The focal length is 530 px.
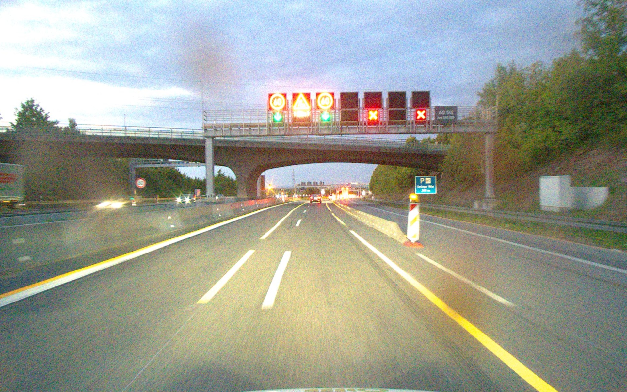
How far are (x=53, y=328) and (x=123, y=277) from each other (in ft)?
12.0

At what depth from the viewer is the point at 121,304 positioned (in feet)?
23.9

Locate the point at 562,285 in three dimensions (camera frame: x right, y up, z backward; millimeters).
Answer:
(4280, -1553, -9265)

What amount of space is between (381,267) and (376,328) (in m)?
5.09

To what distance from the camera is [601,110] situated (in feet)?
117

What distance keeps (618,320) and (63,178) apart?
7786 centimetres

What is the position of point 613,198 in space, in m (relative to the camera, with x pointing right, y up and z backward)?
(14.70, -0.26, -26.29)

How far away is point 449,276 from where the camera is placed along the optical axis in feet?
33.8

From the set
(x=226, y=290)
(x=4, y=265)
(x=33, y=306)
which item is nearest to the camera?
(x=33, y=306)

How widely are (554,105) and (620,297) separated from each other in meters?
33.8

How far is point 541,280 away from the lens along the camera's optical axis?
9.81 m

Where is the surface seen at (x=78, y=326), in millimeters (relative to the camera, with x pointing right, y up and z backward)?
(-2769, -1473, -6084)

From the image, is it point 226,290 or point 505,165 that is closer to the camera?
point 226,290

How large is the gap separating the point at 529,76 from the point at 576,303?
5304cm

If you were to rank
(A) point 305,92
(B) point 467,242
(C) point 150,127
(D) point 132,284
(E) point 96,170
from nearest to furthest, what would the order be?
(D) point 132,284
(B) point 467,242
(A) point 305,92
(C) point 150,127
(E) point 96,170

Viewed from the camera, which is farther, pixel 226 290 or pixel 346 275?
pixel 346 275

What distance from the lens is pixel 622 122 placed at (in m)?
35.4

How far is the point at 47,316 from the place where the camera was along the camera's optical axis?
666cm

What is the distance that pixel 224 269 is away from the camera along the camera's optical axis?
10.8 meters

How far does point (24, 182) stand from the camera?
45232 mm

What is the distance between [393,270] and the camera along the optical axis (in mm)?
11016

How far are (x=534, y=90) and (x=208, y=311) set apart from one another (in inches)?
2013

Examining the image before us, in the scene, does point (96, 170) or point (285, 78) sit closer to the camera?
point (285, 78)
